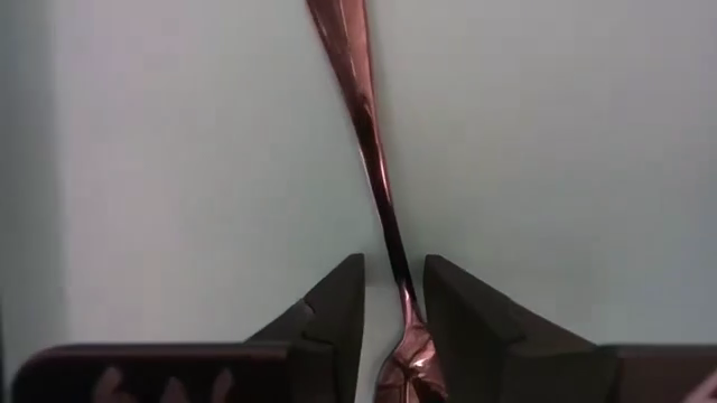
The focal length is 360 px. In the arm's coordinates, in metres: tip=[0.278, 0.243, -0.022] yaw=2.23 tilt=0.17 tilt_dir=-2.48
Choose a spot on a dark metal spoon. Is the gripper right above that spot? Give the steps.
Dark metal spoon: at (373, 146)
Spot straight below the gripper: (395, 268)
Error right in the picture ≈ -0.007 m
Error up in the picture ≈ 0.036 m
Picture right, in the arm's axes = (cos(yaw), sin(yaw)) = (cos(2.23), sin(2.23)) = (-0.612, 0.790)
Picture up, in the arm's axes = (-sin(yaw), cos(yaw)) = (-0.790, -0.612)
Move = error right · picture right + error up · picture up = -0.007 · (-0.612, 0.790) + 0.036 · (-0.790, -0.612) = (-0.024, -0.028) m
Goal = tip + move = (0.278, 0.243) + (-0.024, -0.028) = (0.254, 0.215) m
Distance to move = √((-0.024)² + (-0.028)²) = 0.037 m
Lined up (within 0.02 m)? 0.037 ≥ 0.02, so no
